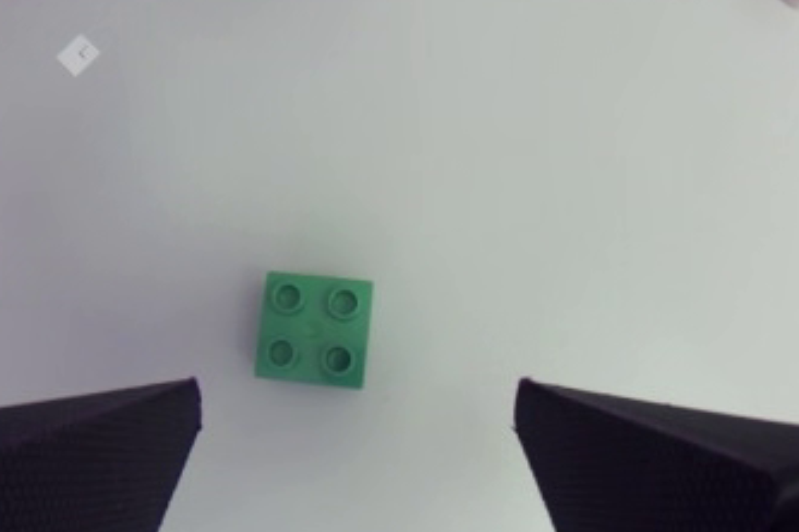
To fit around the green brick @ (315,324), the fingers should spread 3.2 centimeters.
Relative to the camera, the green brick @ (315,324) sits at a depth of 15.5 centimeters.
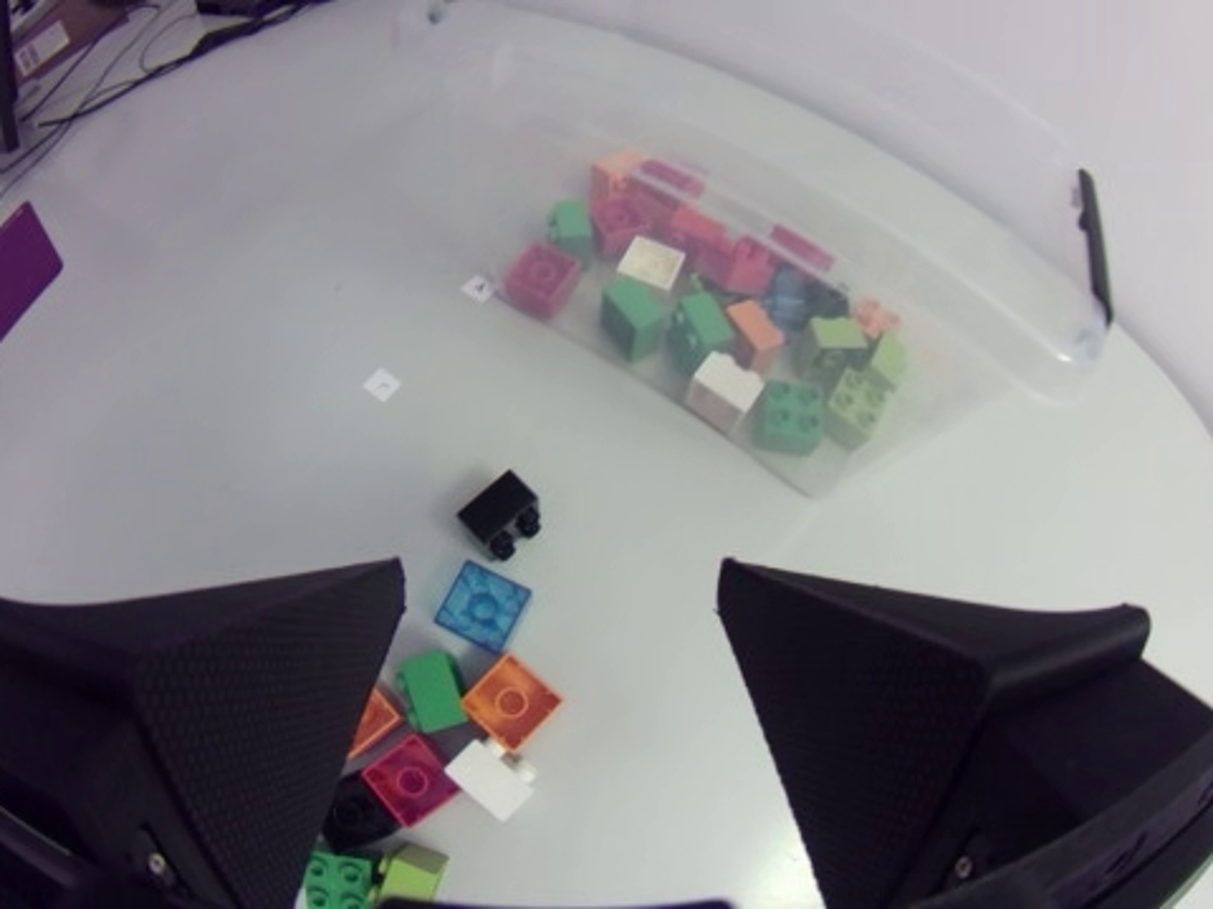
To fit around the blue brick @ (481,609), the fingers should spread 3.0 centimeters.
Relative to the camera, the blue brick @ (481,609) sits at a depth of 23.3 centimeters.
